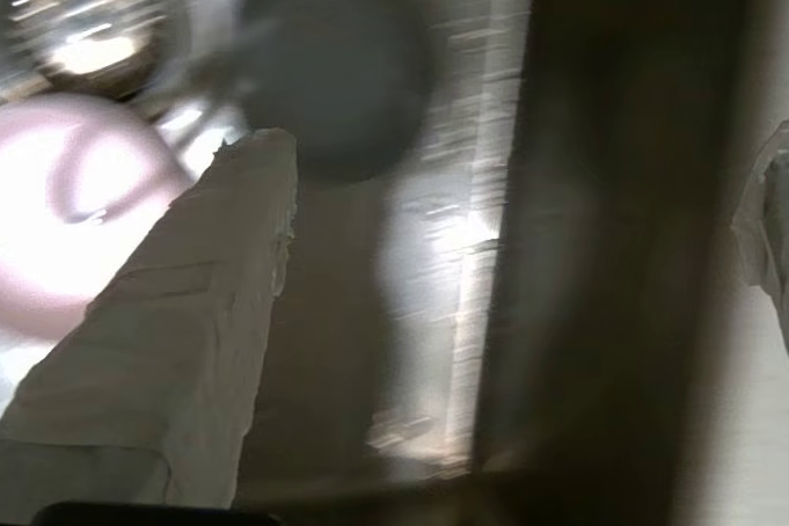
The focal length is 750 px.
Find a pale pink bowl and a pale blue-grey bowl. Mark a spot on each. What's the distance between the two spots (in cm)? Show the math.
Pale pink bowl: at (42, 209), depth ≈ 37.2 cm
Pale blue-grey bowl: at (331, 64), depth ≈ 40.8 cm
Gap in the image plane ≈ 16.0 cm
Depth gap = 40.8 - 37.2 = 3.6 cm
Total distance = sqrt(gap in the image plane^2 + depth gap^2) = sqrt(16.0^2 + 3.6^2) = 16.4 cm
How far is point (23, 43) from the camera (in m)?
0.36
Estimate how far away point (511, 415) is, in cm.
45.2
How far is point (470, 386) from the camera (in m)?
0.47
